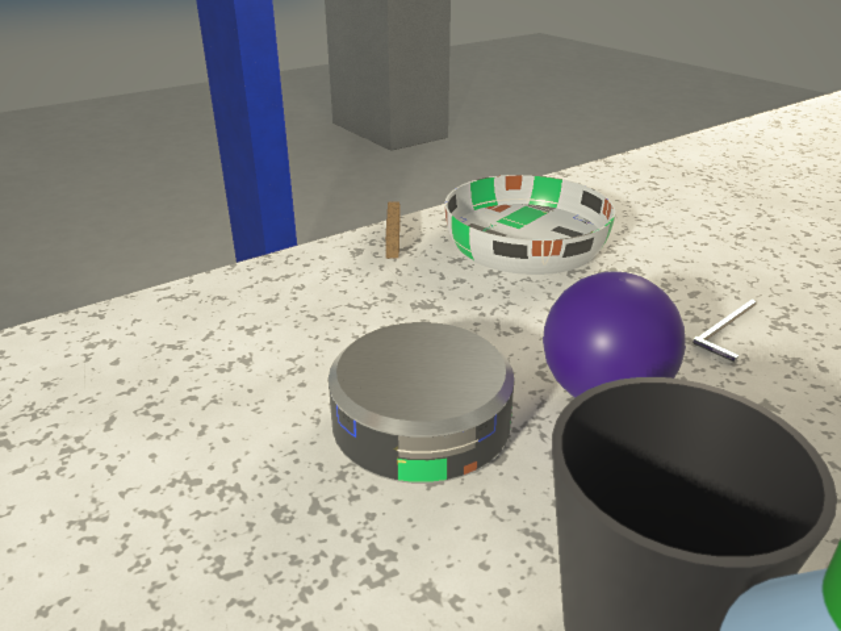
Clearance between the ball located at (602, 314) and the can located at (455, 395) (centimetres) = 2.0
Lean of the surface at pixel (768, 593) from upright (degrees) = 33
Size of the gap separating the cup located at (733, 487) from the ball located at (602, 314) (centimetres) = 6.7
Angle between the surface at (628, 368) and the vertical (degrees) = 12
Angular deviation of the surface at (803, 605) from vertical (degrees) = 33
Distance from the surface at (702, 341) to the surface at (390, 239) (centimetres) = 20.9
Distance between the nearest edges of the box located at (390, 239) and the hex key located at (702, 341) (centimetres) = 20.0
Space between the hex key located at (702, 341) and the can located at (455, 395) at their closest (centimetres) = 12.6
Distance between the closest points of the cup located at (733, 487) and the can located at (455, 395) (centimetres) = 5.9
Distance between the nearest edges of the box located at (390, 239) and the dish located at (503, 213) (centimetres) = 3.3
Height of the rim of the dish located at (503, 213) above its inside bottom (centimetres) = 2.2
